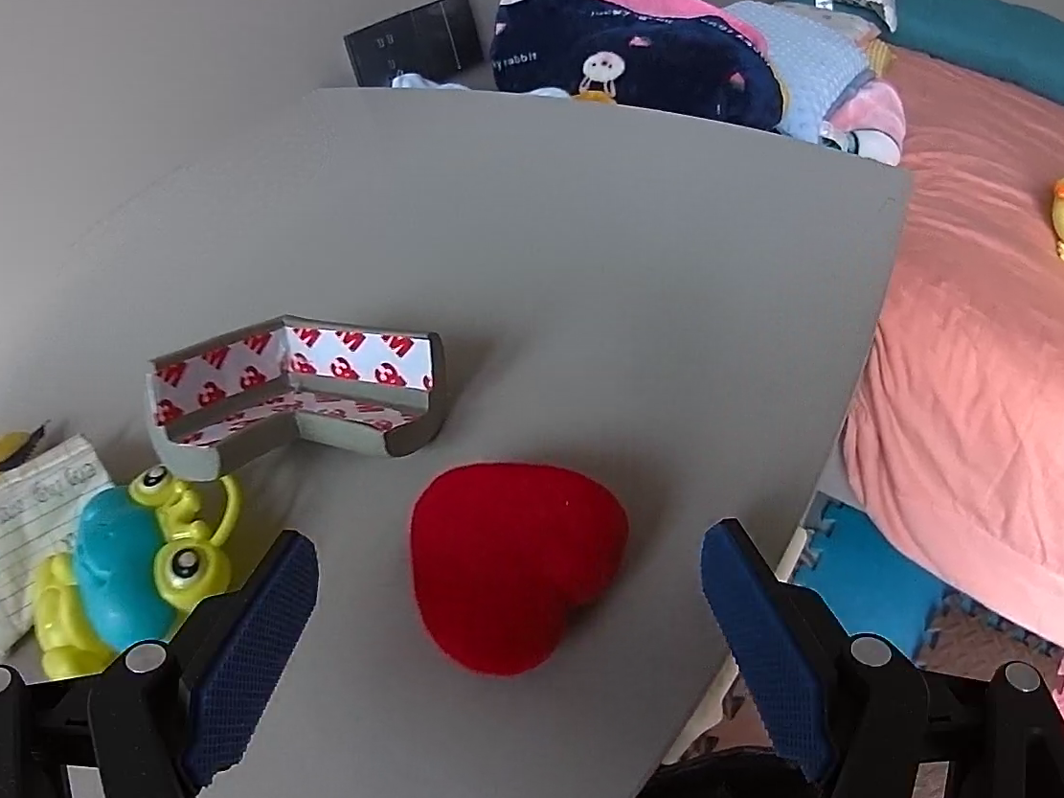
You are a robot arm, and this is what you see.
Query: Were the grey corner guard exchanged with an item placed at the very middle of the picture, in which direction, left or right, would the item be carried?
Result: Left.
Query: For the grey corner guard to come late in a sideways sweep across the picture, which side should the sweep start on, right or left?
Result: Right.
